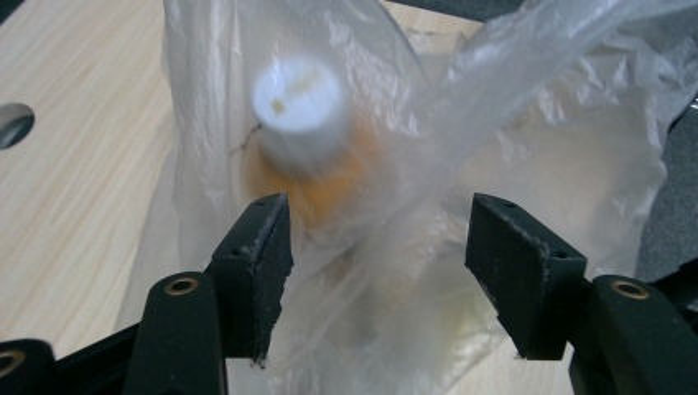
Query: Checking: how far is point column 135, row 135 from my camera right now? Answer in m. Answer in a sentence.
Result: The distance between the lens and point column 135, row 135 is 0.301 m.
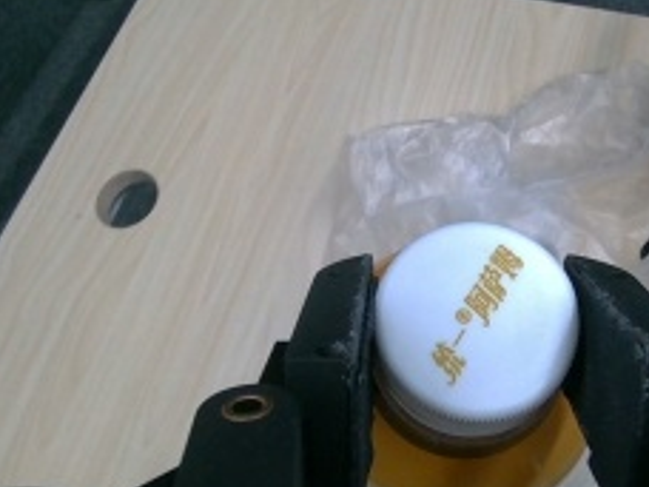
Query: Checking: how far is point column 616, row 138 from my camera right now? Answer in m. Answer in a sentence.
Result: The distance between the lens and point column 616, row 138 is 0.414 m.
